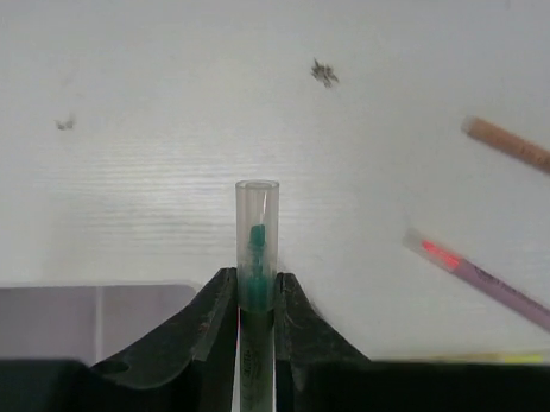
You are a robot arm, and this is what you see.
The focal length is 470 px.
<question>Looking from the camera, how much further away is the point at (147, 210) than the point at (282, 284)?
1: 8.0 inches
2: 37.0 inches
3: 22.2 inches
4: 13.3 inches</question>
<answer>1: 8.0 inches</answer>
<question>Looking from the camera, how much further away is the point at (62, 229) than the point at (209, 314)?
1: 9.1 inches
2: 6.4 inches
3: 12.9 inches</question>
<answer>1: 9.1 inches</answer>
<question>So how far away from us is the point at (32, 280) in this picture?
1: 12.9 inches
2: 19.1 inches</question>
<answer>1: 12.9 inches</answer>
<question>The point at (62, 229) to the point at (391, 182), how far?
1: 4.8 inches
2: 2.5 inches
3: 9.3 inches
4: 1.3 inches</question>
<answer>3: 9.3 inches</answer>
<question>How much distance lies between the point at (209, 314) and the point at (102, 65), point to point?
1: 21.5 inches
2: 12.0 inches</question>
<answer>2: 12.0 inches</answer>
